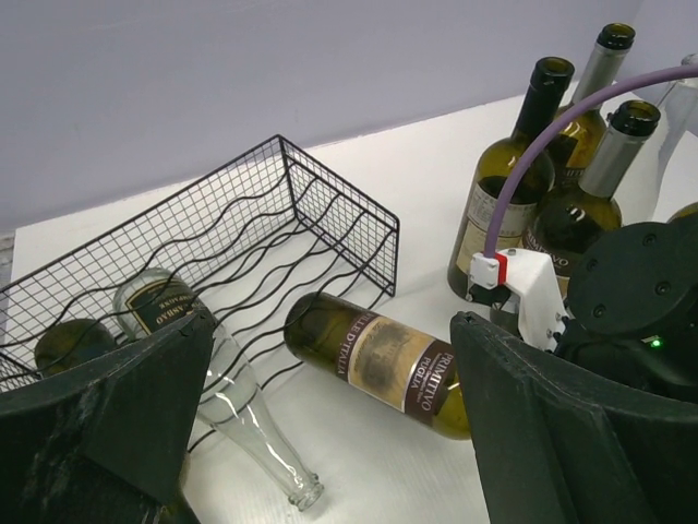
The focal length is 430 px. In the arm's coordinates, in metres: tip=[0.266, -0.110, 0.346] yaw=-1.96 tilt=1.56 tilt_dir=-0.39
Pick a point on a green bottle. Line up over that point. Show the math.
Green bottle: at (63, 345)
Spot straight below the gripper: (348, 505)
Error right in the picture ≈ -0.289 m
Error up in the picture ≈ 0.130 m
Picture right, in the arm's axes = (cos(yaw), sin(yaw)) = (cos(-1.96), sin(-1.96)) = (-0.379, -0.925)
Picture up, in the arm's axes = (-sin(yaw), cos(yaw)) = (0.925, -0.379)
Move = error right * picture right + error up * picture up = -0.289 * (-0.379, -0.925) + 0.130 * (0.925, -0.379) = (0.230, 0.218) m
Goal = tip + move = (0.266, -0.110) + (0.230, 0.218) = (0.496, 0.108) m
Distance to move = sqrt(0.230^2 + 0.218^2) = 0.317 m
Lined up before the move (within 0.02 m)? 0.317 >= 0.02, so no
